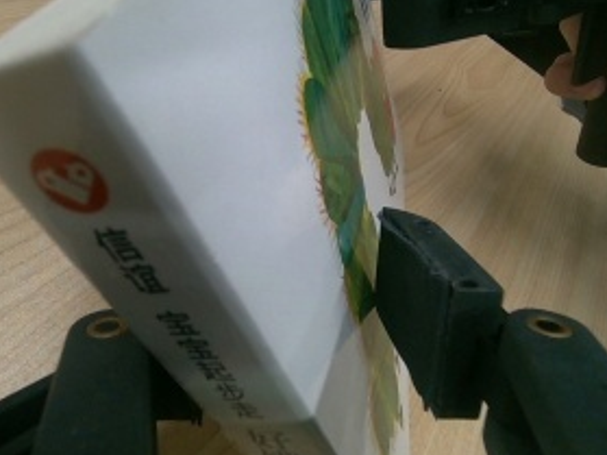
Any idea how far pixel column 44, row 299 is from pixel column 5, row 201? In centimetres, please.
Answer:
3.4
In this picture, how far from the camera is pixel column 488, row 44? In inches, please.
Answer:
17.2
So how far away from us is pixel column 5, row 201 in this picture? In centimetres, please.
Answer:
12.7
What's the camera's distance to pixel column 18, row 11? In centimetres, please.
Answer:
17.6
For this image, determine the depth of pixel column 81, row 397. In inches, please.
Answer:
2.1
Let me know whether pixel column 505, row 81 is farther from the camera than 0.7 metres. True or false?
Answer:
false
